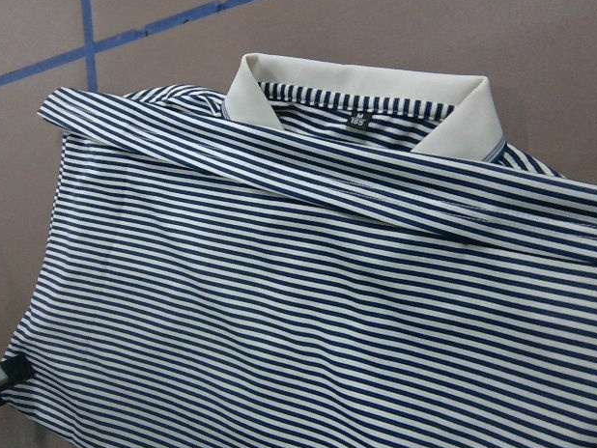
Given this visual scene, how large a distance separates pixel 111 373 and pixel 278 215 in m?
0.184

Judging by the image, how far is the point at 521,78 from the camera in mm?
268

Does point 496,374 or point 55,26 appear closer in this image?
point 496,374

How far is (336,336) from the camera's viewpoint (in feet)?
0.904

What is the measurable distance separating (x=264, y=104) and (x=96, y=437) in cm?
28.8

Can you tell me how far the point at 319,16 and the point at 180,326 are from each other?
0.241 meters

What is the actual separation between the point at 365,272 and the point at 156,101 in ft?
0.636

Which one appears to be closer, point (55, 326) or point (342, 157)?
point (342, 157)

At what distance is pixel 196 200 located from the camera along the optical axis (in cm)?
31.2

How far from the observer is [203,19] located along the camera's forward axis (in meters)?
0.342

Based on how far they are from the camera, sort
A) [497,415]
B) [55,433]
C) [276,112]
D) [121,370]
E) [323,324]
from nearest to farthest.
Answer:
[497,415], [323,324], [276,112], [121,370], [55,433]

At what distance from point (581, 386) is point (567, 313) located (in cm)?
3.8

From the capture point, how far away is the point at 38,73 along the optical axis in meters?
0.398

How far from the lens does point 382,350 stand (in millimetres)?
265

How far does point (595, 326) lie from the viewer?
228 millimetres

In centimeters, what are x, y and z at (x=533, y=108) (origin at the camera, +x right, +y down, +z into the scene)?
(14.0, -6.9, 26.5)

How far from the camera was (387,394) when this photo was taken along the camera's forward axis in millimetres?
262

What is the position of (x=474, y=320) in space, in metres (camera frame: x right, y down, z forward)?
(0.098, 0.054, 0.249)

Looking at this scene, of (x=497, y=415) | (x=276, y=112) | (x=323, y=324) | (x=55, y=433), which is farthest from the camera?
(x=55, y=433)

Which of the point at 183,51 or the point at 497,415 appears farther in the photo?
the point at 183,51

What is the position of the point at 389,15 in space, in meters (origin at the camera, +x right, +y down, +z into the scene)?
(0.061, -0.138, 0.296)

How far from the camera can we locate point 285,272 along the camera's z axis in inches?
11.42

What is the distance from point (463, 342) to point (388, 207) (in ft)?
0.284
